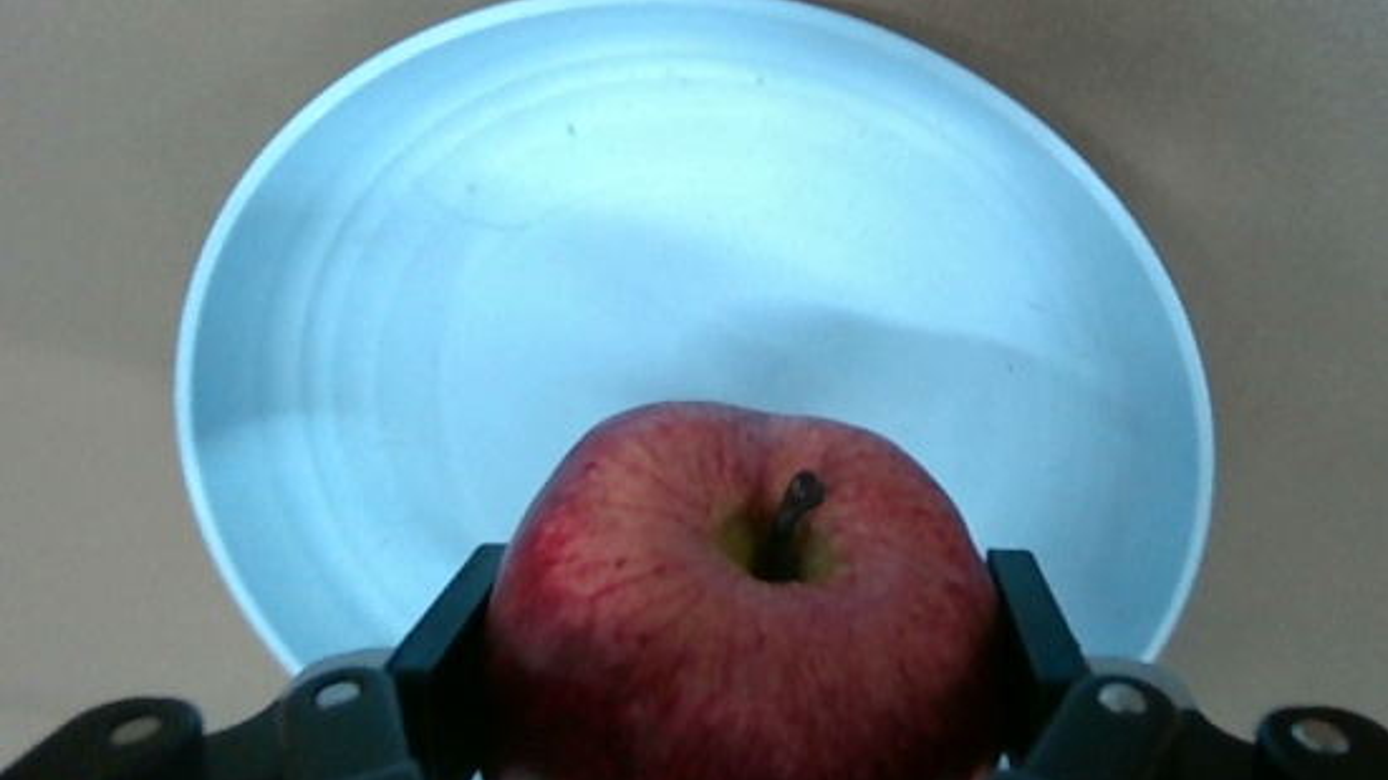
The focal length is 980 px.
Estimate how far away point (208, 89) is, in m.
0.192
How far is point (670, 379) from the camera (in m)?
0.204
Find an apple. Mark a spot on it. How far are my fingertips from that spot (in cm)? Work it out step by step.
Where the fingertips would meet: pixel (754, 620), depth ≈ 16.4 cm
Apple: pixel (748, 637), depth ≈ 11.4 cm
Forward = object depth - fingertip depth = 11.4 - 16.4 = -5.0 cm
Right of the fingertips ≈ 0.2 cm
Down from the fingertips ≈ -1.7 cm
Total distance = √(forward² + right² + down²) = √((-5.0)² + 0.2² + (-1.7)²) = 5.3 cm
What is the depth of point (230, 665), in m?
0.249
